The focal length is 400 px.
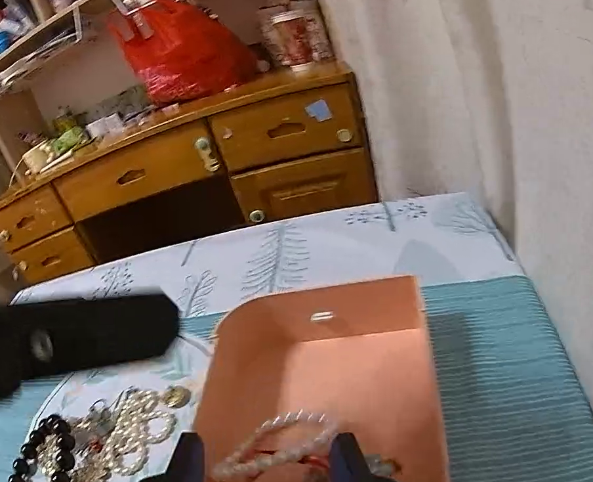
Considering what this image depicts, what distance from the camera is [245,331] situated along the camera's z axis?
10.33 inches

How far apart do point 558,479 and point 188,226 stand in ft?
3.673

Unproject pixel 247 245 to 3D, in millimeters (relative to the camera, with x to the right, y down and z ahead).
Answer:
(-51, 4, 426)

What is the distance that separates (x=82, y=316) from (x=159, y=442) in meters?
0.204

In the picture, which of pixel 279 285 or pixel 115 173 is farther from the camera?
pixel 115 173

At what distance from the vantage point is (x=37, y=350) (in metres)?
0.067

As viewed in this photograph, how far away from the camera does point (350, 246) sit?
1.230 feet

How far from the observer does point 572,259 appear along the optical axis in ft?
0.665

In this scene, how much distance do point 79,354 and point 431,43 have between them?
532 millimetres

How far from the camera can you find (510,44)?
0.202 metres

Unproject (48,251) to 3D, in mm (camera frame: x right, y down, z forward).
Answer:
(-769, -4, 1094)

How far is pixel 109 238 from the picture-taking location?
116.8 cm

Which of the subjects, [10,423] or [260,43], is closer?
[10,423]

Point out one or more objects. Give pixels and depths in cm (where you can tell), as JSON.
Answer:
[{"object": "pale bead bracelet", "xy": [277, 444]}, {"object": "desk", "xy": [291, 253], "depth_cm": 39.0}]

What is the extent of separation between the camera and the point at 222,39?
99.3 cm

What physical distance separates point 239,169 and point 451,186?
54.0cm

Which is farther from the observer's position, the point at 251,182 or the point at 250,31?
the point at 250,31

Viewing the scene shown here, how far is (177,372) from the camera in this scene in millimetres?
292
